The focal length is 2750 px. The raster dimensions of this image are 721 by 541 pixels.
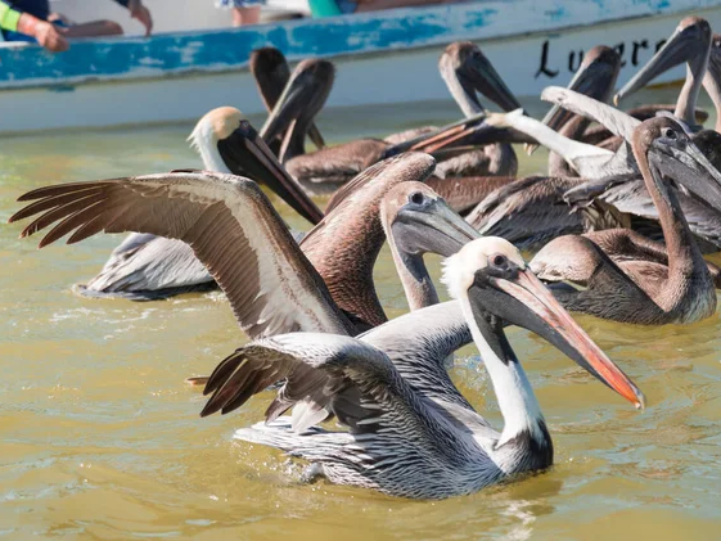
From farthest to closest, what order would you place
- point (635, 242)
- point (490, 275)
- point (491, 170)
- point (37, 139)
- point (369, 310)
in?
point (37, 139)
point (491, 170)
point (635, 242)
point (369, 310)
point (490, 275)

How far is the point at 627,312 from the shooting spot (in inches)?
418

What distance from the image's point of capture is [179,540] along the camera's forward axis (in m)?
6.96

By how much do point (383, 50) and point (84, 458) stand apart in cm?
1237

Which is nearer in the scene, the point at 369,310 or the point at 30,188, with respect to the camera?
the point at 369,310

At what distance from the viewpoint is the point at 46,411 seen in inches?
355

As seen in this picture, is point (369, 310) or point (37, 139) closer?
point (369, 310)

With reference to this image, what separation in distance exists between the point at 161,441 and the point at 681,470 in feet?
5.52

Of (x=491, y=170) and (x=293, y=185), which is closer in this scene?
(x=293, y=185)

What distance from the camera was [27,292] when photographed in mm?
12200

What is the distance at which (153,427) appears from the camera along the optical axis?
8674 mm

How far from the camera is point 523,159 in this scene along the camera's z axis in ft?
58.9

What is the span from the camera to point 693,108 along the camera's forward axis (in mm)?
15557

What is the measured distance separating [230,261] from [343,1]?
11868mm

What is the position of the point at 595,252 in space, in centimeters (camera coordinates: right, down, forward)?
(90, -7, 1049)

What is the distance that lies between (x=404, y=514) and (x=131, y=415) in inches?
72.8

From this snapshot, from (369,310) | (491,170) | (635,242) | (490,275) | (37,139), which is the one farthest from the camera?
(37,139)

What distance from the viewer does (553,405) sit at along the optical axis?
893 cm

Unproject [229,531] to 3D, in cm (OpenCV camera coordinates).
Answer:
(-34, 67, 704)

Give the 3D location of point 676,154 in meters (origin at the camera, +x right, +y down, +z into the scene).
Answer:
(1.30, -0.48, 11.31)

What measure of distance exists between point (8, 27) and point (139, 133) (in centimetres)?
120

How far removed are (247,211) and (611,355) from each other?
1.92 meters

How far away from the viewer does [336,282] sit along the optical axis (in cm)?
971
